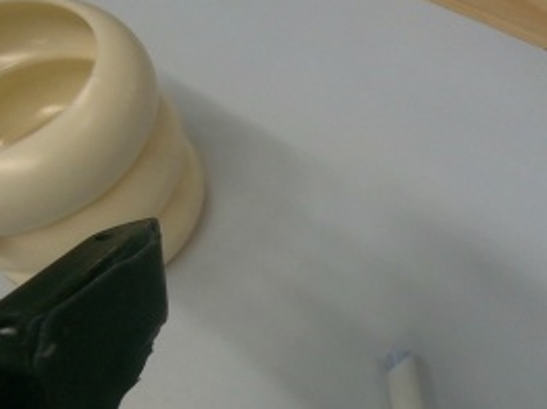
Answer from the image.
**Which is farther away in this picture, point (223, 154) or point (464, 295)?**
point (223, 154)

**distance from point (11, 111) to the white stick located at (412, 407)? [inches] Digits only.**
8.7

**Which has the larger distance to the camera, the white stick located at (412, 407) or point (331, 223)?**
point (331, 223)

